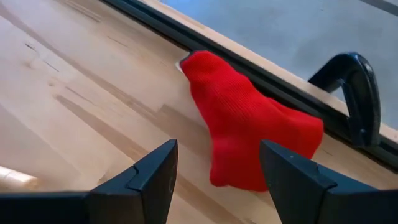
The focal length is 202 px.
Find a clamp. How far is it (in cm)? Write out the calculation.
Pixel: (352, 81)
Edge pixels: (330, 59), (379, 130)
Apparent size = sqrt((379 - 330)**2 + (130 - 59)**2) = 86 px
Physical size ~ 8.6 cm
Depth = focal length * physical size / apparent size = 202 * 8.6 / 86 = 20.2 cm
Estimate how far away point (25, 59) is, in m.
0.261
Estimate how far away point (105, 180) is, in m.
0.210
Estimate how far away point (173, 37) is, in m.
0.251
